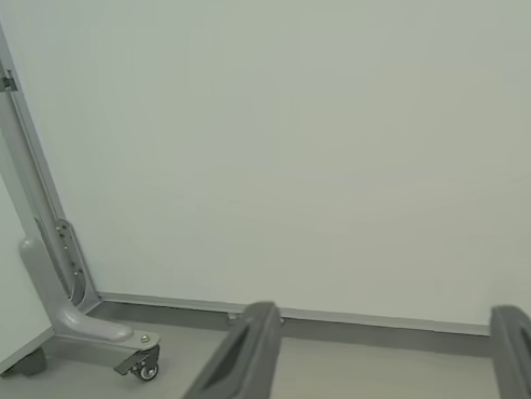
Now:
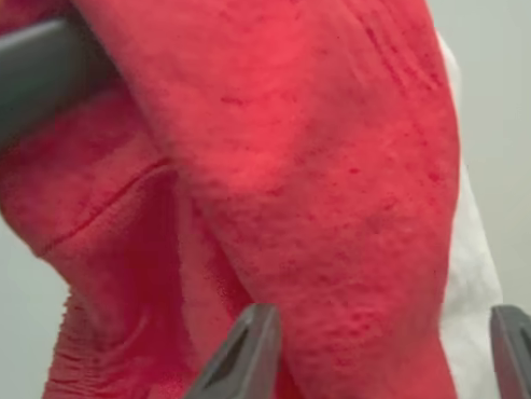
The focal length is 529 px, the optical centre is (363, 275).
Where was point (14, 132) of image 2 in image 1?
moved
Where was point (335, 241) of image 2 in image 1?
moved
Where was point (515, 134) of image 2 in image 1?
[379, 140]
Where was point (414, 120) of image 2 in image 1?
moved
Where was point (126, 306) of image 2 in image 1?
moved
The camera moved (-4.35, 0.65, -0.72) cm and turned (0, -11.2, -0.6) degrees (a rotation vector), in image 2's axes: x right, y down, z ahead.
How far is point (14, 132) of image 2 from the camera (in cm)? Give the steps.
In image 1: it moved, so can't triangulate
Depth by eye ≈ 11.4 cm
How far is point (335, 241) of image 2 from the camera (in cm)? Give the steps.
In image 1: it moved, so can't triangulate
Depth by eye ≈ 12.5 cm
